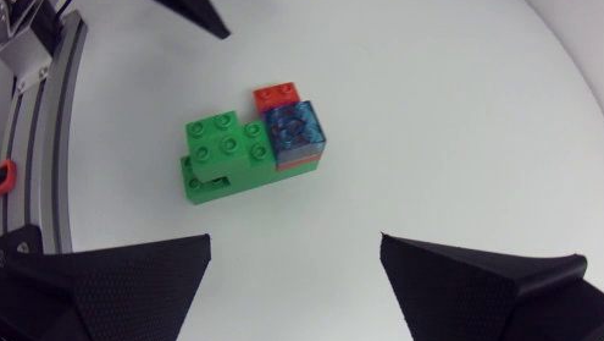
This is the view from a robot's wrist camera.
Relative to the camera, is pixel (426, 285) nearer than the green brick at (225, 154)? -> Yes
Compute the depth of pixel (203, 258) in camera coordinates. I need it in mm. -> 106mm
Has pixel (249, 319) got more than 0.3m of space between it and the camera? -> No
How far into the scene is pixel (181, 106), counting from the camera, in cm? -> 22.2cm
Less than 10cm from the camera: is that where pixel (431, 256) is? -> Yes
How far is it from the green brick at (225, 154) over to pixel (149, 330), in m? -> 0.102m
